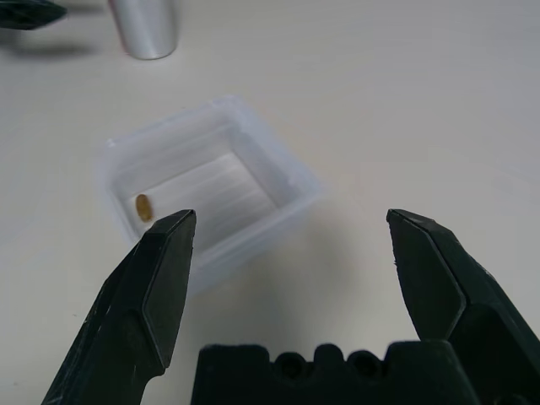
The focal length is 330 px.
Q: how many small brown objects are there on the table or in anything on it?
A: There is one small brown object.
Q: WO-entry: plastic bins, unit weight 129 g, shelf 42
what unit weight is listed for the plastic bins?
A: 129 g
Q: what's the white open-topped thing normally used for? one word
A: Storage
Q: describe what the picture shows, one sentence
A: A dark gripper is open over a pale surface with a translucent white plastic container holding a small brown oval item, and a silvery cylinder and a dark object are partly visible at the top left.
Q: Checking: how far is the pill near (144, 208) from my camera right now? A rough figure will do. Don't use digits.
A: twenty-three centimetres
